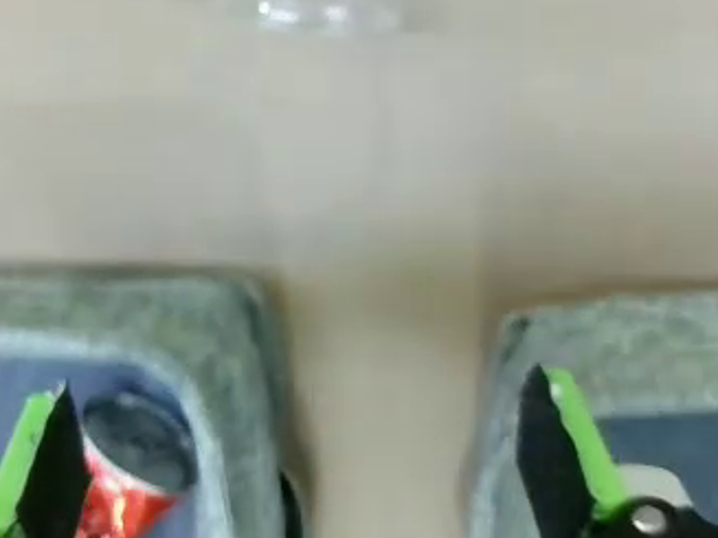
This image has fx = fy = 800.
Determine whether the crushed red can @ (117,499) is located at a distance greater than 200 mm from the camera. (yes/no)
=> Yes
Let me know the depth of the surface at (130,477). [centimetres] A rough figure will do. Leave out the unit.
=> 27
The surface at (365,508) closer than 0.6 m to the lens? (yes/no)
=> Yes
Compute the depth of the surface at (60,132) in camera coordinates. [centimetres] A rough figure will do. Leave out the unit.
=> 31
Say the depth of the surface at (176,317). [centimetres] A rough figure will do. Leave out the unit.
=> 27
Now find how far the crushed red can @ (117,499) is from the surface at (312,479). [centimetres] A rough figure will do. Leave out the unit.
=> 8
